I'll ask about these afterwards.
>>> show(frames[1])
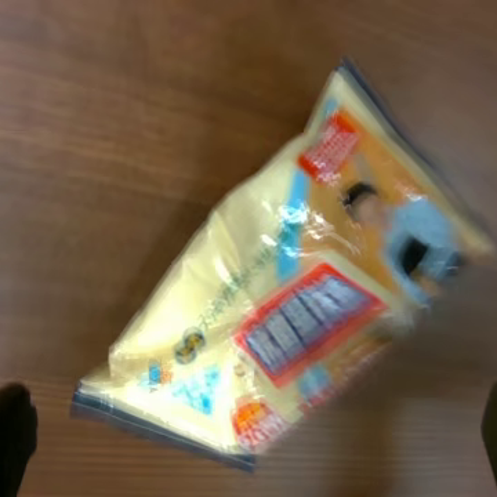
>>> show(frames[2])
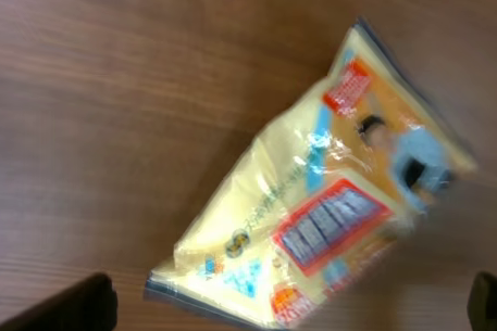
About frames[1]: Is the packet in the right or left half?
Right.
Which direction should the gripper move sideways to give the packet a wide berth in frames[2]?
Left.
